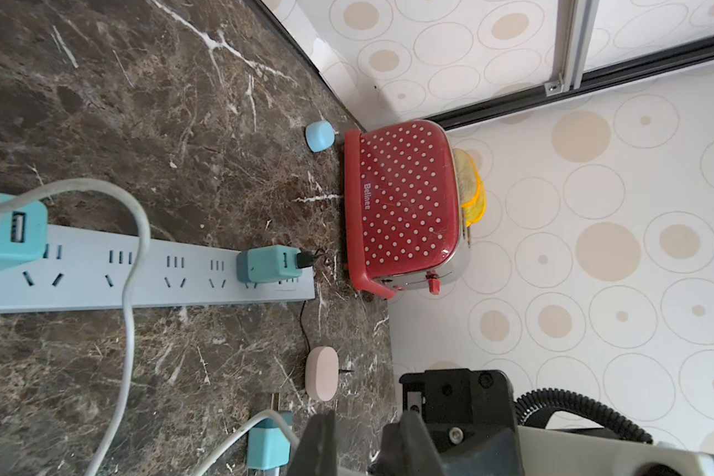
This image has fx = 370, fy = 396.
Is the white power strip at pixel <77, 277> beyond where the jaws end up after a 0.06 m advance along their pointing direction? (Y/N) Y
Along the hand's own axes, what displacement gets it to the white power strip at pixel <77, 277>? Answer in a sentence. You'd move 0.163 m to the left, 0.035 m down and 0.114 m forward.
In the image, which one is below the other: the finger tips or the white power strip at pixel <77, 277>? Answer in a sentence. In the image, the finger tips are below the white power strip at pixel <77, 277>.
